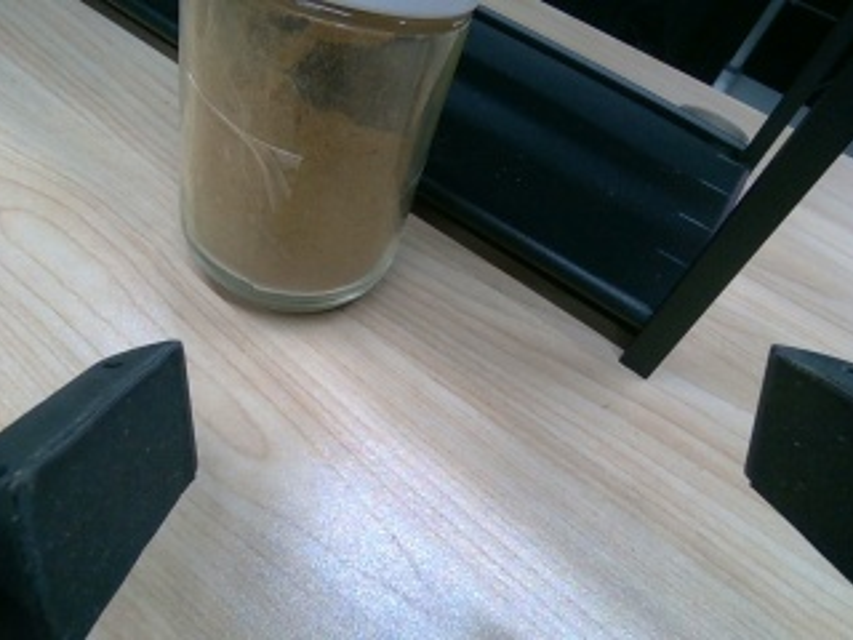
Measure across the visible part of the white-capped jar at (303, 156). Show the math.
Real size ≈ 6.9 cm
Opposite edges: (185, 156), (425, 156)
Size in pixels = 425 - 185 = 240 px
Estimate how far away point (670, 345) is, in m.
0.21
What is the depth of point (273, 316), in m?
0.19
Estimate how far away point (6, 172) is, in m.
0.20
